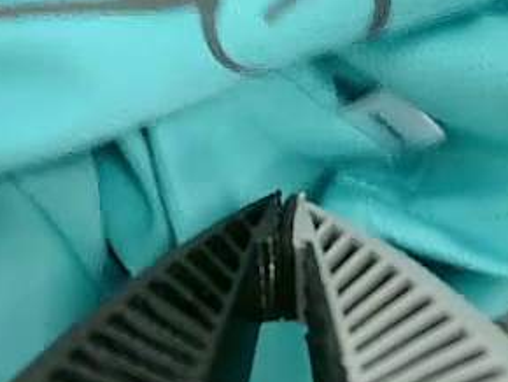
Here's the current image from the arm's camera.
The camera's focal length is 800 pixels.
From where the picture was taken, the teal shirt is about 13 cm away.
